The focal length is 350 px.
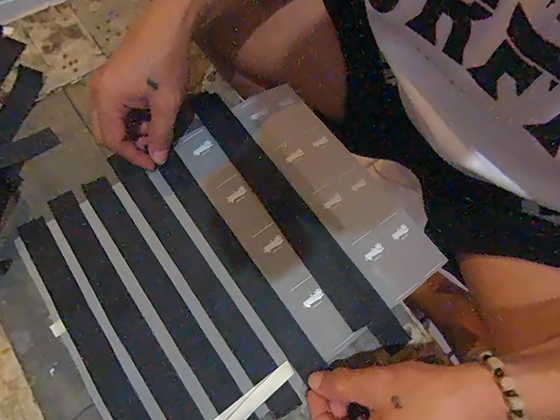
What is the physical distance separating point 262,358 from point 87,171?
0.256 m

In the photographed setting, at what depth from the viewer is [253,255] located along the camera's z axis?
1.082 ft

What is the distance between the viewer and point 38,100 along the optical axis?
0.381 meters

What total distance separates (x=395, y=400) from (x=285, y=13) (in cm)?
41.0

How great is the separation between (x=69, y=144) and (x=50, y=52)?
0.119 meters

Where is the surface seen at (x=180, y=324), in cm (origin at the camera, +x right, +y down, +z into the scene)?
(-9.5, 11.0, 33.1)

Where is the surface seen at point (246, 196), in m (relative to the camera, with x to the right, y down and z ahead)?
(-0.033, -0.013, 0.347)

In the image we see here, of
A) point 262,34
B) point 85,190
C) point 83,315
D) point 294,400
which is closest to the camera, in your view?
point 294,400

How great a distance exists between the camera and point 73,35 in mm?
404

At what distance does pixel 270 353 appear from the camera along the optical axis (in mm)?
307

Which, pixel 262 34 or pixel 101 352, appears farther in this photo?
pixel 262 34

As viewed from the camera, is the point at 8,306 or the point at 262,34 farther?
the point at 262,34

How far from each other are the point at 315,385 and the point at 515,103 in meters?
0.265

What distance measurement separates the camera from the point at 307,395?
290 millimetres

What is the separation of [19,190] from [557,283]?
543 mm

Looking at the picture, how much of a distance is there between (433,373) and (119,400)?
25.4 cm

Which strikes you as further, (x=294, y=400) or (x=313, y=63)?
(x=313, y=63)

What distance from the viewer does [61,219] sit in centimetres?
34.5

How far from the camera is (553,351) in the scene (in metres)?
0.238

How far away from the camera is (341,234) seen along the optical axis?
333mm

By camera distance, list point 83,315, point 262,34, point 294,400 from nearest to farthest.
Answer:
point 294,400
point 83,315
point 262,34

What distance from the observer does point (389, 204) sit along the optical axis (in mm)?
352

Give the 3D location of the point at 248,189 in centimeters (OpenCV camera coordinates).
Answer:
(-3.2, -2.1, 34.9)
